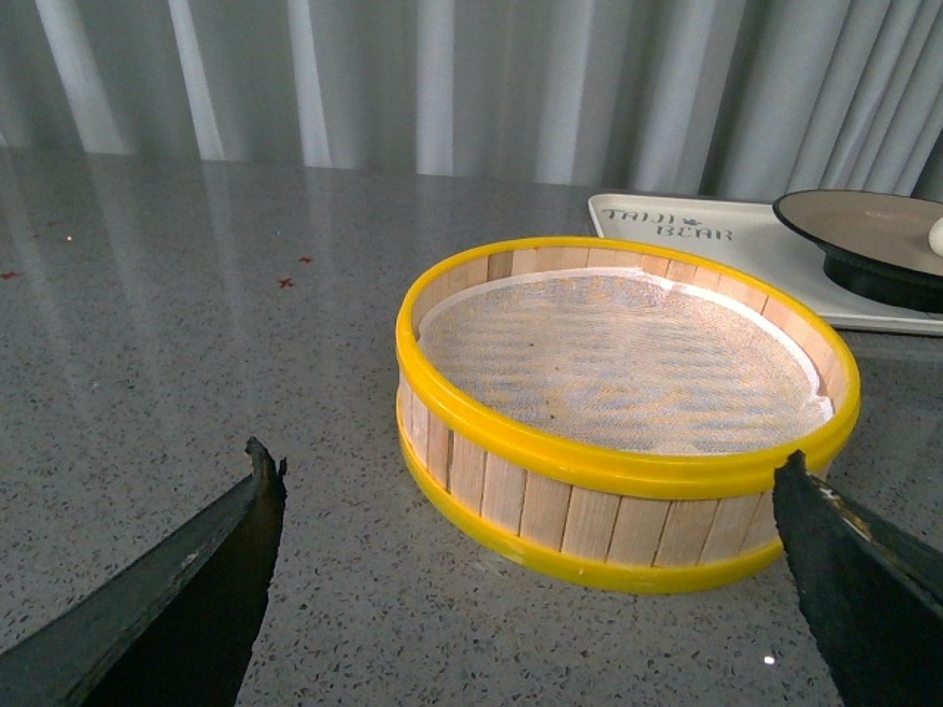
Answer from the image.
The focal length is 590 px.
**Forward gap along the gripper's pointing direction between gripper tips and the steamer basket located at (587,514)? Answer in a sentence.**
The remaining forward travel before the fingers are even with the steamer basket located at (587,514) is 0.082 meters.

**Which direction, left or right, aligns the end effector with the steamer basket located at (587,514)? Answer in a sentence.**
Horizontally, the steamer basket located at (587,514) is offset from the gripper to the right.

